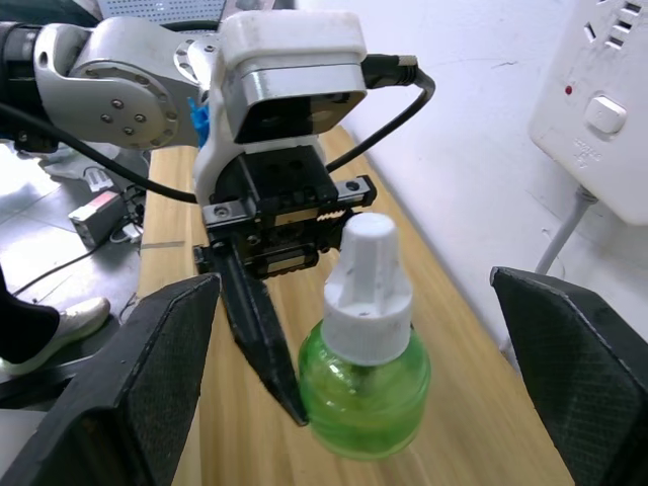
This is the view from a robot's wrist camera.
**How far from the camera would you say the surface at 100,281 is? I need it in inches.**
About 42.8 in.

**Find the distance between the surface at 299,81 and the camera. I need it in inches.**
About 4.7 in.

**How far from the surface at 299,81 is the surface at 236,463? I need it in inches.**
About 9.8 in.

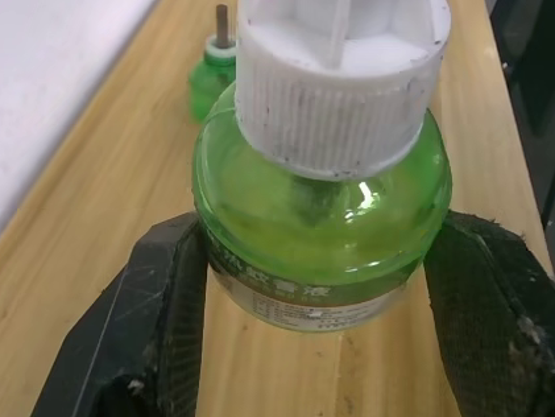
**How far from the camera would you say the surface at 235,405 is? I need it in inches.**
About 8.9 in.

**Find the distance between the surface at 535,314 and the camera. I need it in inches.**
About 2.5 in.

**How far from the surface at 386,135 is the surface at 69,108? I need it in inches.**
About 12.2 in.

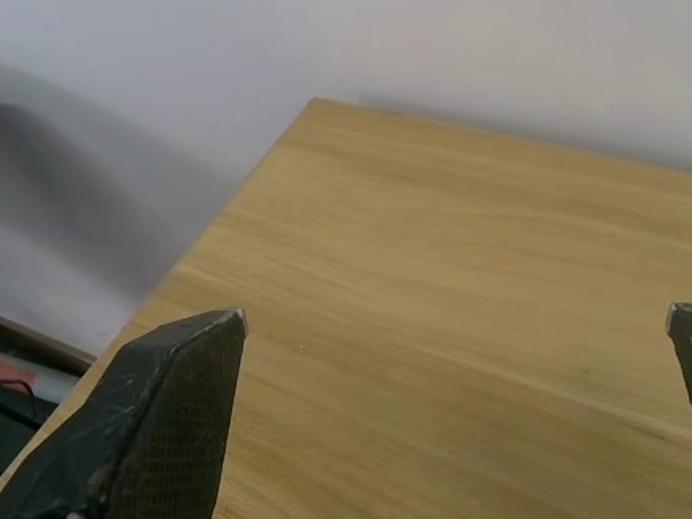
**How far from the camera would you say the surface at 592,144 is? I need it in inches.**
About 10.1 in.

**Find the distance between the surface at 446,223 and the camera. I need it in inches.**
About 10.0 in.

**How far from the surface at 592,144 is the surface at 382,21? I need it in inches.**
About 4.0 in.

